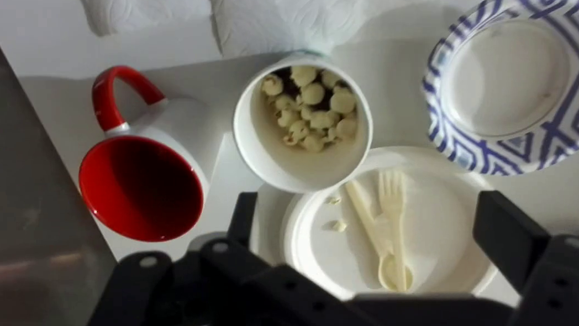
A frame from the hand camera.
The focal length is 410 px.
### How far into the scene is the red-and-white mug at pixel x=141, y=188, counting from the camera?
33.5 cm.

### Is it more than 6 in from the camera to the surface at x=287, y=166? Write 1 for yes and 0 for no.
1

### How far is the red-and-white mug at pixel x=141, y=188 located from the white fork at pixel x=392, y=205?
23.2 cm.

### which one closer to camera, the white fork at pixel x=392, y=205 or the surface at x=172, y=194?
The surface at x=172, y=194.

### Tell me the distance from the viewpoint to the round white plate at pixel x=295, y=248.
42.5 cm.

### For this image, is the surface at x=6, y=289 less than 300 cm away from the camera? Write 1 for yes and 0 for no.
1

